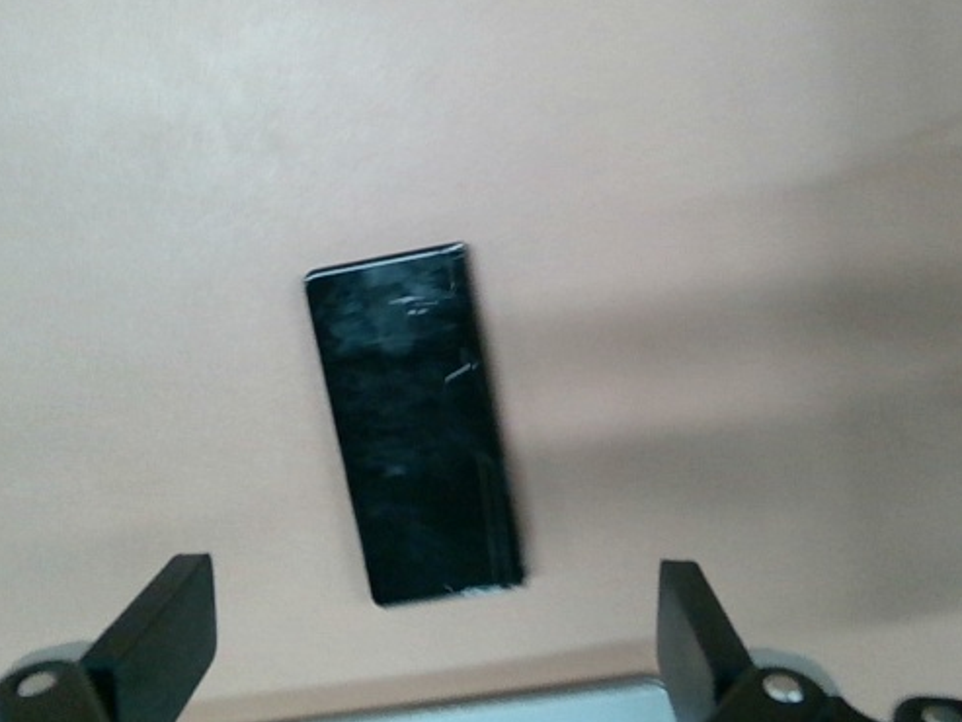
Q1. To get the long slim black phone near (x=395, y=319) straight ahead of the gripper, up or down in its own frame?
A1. It's up in the gripper's frame.

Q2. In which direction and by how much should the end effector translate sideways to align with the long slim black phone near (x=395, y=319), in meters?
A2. From here, 0.031 meters left.

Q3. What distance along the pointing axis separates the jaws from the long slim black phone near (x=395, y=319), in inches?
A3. 6.9 inches ahead.

